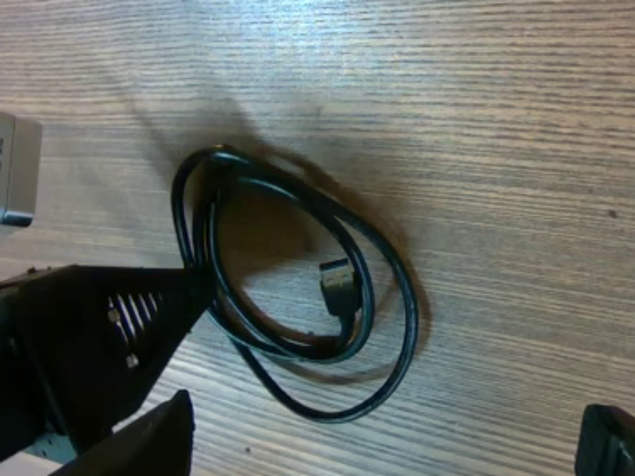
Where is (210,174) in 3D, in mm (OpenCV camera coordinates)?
(-50, -31, 272)

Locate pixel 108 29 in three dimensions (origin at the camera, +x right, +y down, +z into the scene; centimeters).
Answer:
(-10.0, -10.2, 28.0)

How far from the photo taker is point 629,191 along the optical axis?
0.18m

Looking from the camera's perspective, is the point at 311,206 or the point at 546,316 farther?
the point at 311,206

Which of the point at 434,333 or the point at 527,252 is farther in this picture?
the point at 434,333

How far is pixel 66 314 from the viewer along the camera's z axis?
21.1 centimetres

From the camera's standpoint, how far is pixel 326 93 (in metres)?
0.23

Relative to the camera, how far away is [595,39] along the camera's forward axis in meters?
0.17

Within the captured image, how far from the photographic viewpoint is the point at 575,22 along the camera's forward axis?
0.574 ft

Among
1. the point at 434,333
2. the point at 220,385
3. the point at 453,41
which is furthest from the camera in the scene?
the point at 220,385

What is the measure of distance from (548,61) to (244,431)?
0.26m

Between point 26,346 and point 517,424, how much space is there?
19.5 centimetres

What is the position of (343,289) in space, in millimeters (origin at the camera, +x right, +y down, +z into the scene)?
(13, 23, 247)

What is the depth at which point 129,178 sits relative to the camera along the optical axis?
12.04 inches

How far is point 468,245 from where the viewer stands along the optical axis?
220 millimetres

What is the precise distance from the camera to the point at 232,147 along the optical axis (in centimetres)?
26.3

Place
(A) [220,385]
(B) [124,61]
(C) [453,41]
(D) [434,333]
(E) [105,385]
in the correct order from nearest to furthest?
(C) [453,41]
(E) [105,385]
(D) [434,333]
(B) [124,61]
(A) [220,385]

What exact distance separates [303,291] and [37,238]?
18.9 cm

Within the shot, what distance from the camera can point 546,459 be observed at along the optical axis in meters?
0.23

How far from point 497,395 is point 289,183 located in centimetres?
13.2

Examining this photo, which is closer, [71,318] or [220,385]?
[71,318]

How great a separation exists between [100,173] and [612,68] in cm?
26.0

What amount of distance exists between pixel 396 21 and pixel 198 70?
0.10 metres
